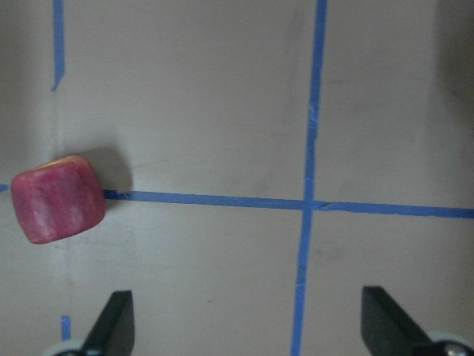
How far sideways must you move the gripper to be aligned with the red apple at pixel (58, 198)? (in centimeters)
14.7 to the left
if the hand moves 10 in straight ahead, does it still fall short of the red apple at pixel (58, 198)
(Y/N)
N
